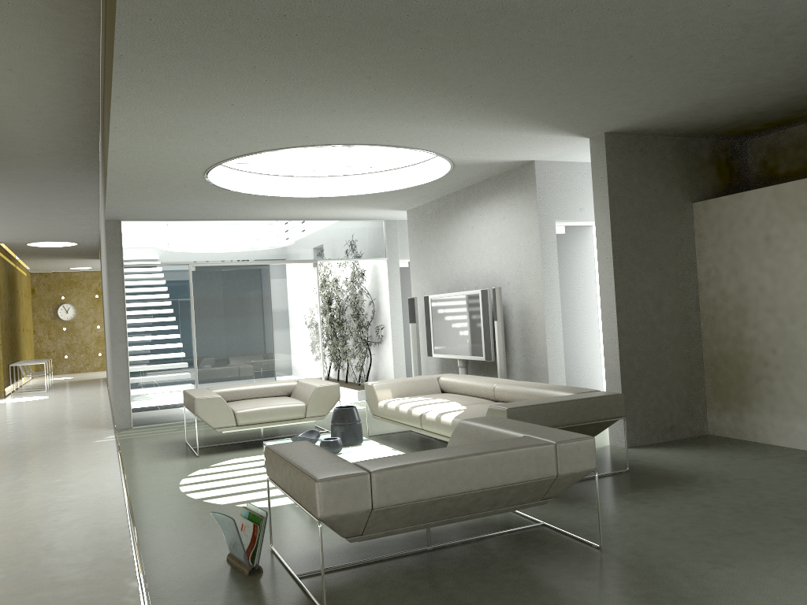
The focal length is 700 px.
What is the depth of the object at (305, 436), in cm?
578.4
